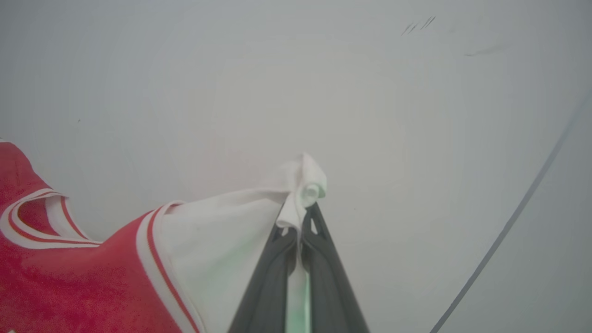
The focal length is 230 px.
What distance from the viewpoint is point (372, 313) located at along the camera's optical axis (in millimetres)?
433

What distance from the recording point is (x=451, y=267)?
15.39 inches

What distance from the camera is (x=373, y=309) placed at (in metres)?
0.43

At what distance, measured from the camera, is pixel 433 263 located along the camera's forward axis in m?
0.39

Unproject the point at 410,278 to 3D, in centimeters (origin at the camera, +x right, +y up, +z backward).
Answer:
(20.7, -20.3, -40.6)

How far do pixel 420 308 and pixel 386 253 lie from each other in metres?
0.13

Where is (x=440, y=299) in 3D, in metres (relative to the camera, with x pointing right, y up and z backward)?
(0.265, -0.245, -0.408)

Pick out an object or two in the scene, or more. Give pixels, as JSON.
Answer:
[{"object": "garment", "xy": [217, 231]}]

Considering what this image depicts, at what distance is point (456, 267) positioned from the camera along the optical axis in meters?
0.39

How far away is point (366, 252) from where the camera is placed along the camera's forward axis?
403 millimetres

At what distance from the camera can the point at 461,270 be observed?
0.39 metres

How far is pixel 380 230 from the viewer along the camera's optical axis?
390 mm

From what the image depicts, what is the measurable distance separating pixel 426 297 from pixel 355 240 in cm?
17.3
